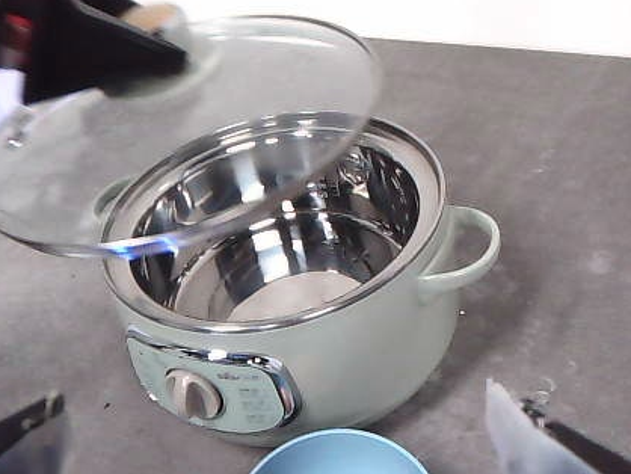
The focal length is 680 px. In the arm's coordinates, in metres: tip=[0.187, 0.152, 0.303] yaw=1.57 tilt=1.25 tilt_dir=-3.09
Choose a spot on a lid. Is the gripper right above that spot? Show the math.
Lid: at (73, 157)
Where the gripper would land: below the picture
Error right in the picture ≈ -0.155 m
Error up in the picture ≈ 0.308 m
Picture right, in the arm's axes = (cos(yaw), sin(yaw)) = (cos(1.57), sin(1.57)) = (0.001, 1.000)
Picture up, in the arm's axes = (-sin(yaw), cos(yaw)) = (-1.000, 0.001)
Move = error right × picture right + error up × picture up = -0.155 × (0.001, 1.000) + 0.308 × (-1.000, 0.001) = (-0.308, -0.155) m
New position = tip + move = (0.187, 0.152) + (-0.308, -0.155) = (-0.121, -0.003) m
Distance to move = √((-0.308)² + (-0.155)²) = 0.345 m
Lined up (within 0.02 m)? 0.345 ≥ 0.02, so no
